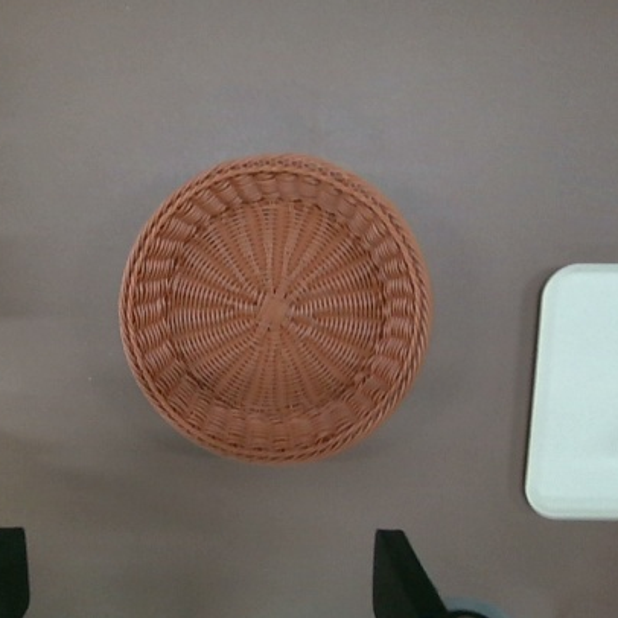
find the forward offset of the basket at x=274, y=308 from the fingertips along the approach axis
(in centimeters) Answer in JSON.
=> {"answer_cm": 44.5}
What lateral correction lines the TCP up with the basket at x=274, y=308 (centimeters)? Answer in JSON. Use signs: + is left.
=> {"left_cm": -4.0}
